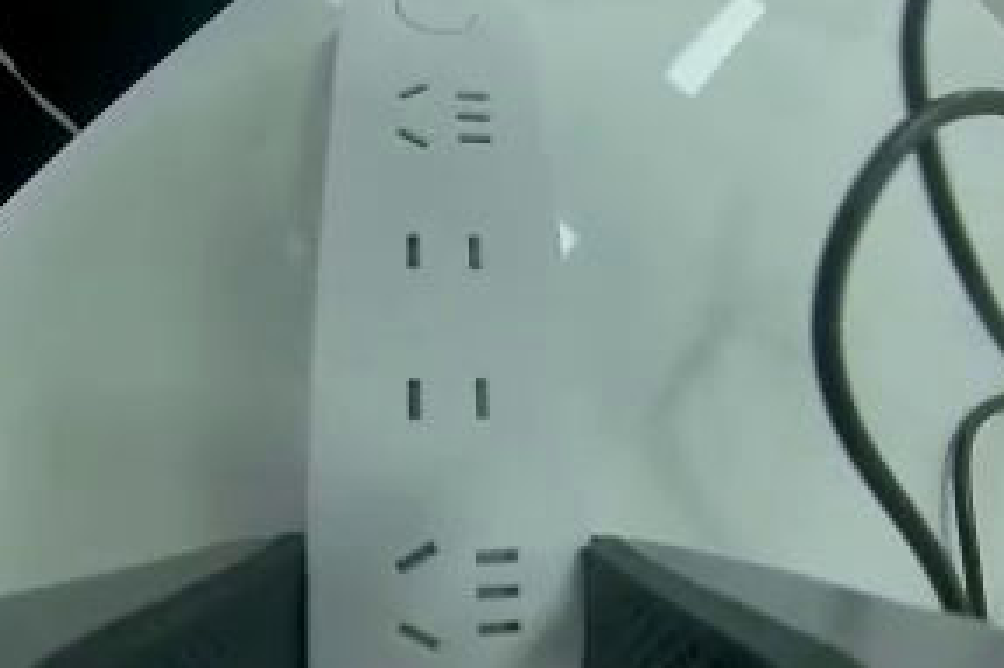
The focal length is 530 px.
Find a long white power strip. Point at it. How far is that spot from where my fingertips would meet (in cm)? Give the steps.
Where the fingertips would meet: pixel (408, 525), depth ≈ 10.7 cm
Long white power strip: pixel (446, 386), depth ≈ 10.6 cm
Ahead = object depth - fingertip depth = 10.6 - 10.7 = -0.1 cm
Right of the fingertips ≈ 0.8 cm
Down from the fingertips ≈ -3.1 cm
Straight-line distance = √(ahead² + right² + down²) = √((-0.1)² + 0.8² + (-3.1)²) = 3.2 cm
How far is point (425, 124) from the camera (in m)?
0.121
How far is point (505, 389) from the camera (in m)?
0.107
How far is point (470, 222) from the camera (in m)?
0.115
